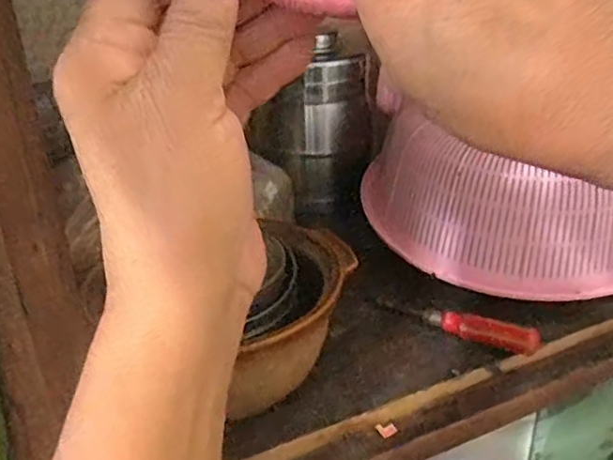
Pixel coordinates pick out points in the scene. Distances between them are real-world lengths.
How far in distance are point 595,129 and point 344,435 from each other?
38.4 cm

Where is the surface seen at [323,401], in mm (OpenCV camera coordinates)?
(15, 148, 526)

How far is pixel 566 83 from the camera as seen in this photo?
18.2 cm

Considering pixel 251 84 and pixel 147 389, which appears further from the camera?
pixel 251 84

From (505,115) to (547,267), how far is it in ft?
1.471

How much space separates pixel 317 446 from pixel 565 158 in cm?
37.2

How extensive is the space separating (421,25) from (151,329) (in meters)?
0.122

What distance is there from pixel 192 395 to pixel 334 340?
40.8cm

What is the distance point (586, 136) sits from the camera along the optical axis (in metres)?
0.186

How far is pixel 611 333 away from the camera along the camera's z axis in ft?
2.071

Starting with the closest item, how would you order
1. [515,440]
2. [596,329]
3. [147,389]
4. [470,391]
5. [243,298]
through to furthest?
[147,389] → [243,298] → [470,391] → [596,329] → [515,440]

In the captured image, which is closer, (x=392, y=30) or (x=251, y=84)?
(x=392, y=30)

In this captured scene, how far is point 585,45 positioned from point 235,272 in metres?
0.125

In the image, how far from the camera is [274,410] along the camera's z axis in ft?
1.693

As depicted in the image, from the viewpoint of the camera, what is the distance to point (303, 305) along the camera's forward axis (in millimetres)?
489

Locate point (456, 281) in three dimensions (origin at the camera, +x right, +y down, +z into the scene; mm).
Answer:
(153, 52, 623)

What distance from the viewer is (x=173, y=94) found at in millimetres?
175

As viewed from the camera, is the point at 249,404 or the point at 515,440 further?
the point at 515,440

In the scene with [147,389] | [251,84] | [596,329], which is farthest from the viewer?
[596,329]

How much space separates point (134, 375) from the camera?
181mm

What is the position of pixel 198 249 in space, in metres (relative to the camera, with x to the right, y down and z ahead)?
(-0.032, 0.006, 0.179)

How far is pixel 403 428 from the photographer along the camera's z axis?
0.523 m

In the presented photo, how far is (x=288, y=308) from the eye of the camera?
489mm
